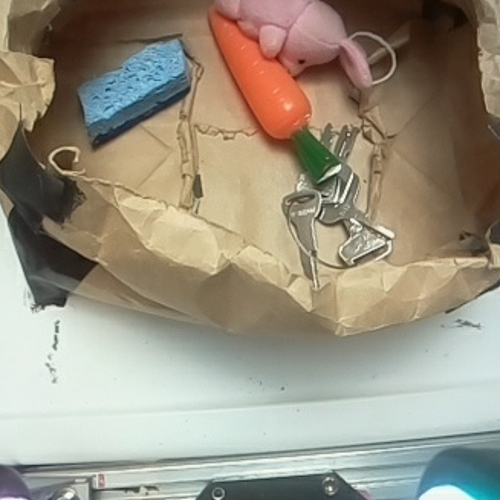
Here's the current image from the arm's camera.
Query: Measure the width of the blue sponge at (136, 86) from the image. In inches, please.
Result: 1.3 in
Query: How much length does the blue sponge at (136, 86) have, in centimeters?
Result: 7.0 cm
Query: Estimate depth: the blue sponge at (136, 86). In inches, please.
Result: 11.3 in
